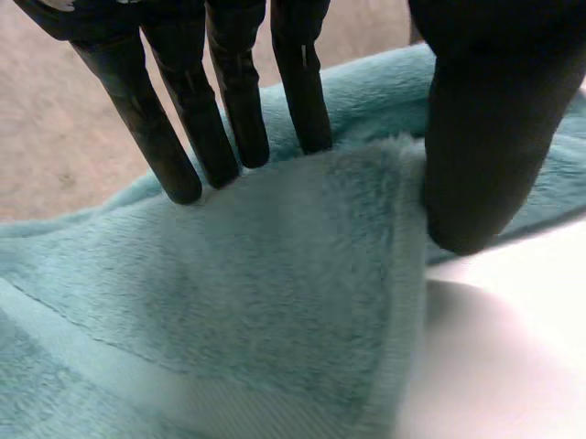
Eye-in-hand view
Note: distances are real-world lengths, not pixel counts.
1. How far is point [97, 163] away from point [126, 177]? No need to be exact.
6 centimeters
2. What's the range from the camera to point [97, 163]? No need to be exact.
64 centimeters
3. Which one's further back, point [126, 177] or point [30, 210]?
Point [126, 177]
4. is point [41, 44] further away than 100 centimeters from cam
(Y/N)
N
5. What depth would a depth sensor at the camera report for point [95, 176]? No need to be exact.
64 centimeters
